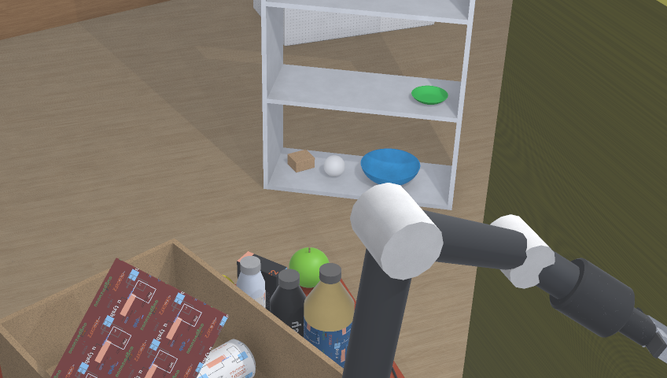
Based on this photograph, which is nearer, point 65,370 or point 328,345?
point 65,370

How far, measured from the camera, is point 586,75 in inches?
55.25

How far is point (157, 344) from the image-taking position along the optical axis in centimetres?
127.0

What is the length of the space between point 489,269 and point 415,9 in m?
1.12

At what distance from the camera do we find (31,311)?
1380 mm

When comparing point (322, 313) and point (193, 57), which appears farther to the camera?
point (193, 57)

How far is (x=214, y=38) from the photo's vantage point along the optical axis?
13.001 ft

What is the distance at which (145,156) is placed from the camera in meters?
3.21

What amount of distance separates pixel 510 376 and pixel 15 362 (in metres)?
0.88

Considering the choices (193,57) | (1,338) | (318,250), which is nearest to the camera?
(1,338)

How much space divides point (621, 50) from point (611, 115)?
0.10m

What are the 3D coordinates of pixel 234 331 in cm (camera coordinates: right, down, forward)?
(-14.5, 21.0, 146.8)

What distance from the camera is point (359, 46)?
3.94 meters

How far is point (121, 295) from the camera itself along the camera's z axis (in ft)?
4.17

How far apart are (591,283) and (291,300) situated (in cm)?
46.0

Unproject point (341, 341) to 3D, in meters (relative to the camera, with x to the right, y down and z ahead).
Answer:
(0.011, 0.210, 1.375)

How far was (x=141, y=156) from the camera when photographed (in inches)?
126.37
